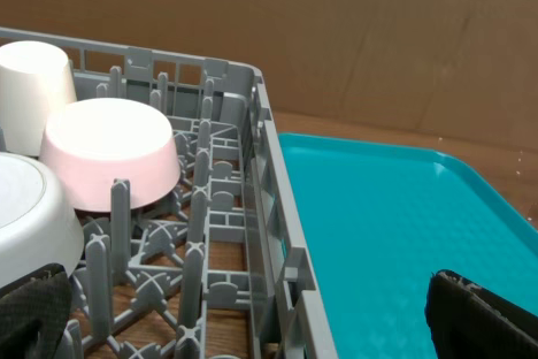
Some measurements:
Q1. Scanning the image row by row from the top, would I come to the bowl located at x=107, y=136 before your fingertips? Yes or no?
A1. Yes.

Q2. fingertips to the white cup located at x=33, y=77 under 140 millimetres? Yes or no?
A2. No.

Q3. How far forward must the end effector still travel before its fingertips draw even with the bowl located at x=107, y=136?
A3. Around 194 millimetres forward.

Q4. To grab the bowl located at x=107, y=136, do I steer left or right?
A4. I'm going with left.

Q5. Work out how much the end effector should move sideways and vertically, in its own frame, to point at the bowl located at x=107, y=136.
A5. It's 110 millimetres left and 43 millimetres down.

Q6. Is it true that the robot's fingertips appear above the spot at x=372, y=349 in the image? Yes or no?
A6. Yes.

